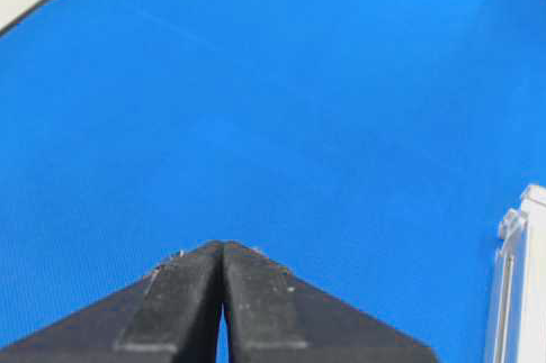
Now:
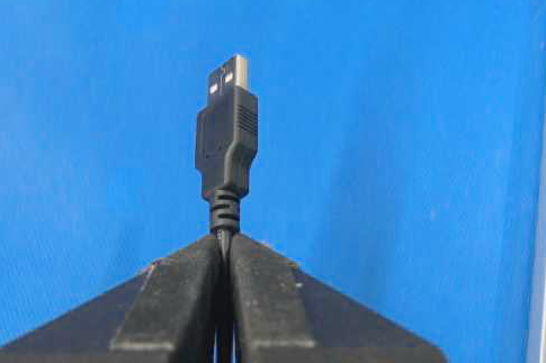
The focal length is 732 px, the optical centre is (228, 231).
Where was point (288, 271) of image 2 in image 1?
on the gripper
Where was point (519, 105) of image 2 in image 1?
[472, 331]
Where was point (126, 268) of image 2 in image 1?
out of view
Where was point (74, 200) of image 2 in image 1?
hidden
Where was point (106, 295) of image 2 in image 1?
on the gripper
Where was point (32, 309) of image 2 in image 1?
out of view
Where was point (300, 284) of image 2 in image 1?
on the gripper
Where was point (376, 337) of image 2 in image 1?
on the gripper
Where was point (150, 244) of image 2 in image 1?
out of view
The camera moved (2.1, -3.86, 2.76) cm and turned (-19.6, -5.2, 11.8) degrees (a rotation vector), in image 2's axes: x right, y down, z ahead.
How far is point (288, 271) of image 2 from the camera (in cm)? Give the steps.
Match in image 1: it moves with the camera, so can't triangulate
Estimated depth ≈ 12.6 cm
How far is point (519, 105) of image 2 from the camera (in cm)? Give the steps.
Match in image 1: (472, 331)
Lens distortion: small
Corrected for the turn = (472, 331) rotated by (19.6, 5.2, -11.8) degrees = (545, 15)
Disparity in y = 15 − 105 = -90 px
Pixels from centre = 15 − 231 = -216 px
Depth = (focal length × move down − pixels from centre × move ahead) / disparity = (732 × (-3.86) − (-216) × 2.76) / (-90) = (-2825.52 − (-596.16)) / (-90) = -2229.36 / (-90) = 24.8 cm
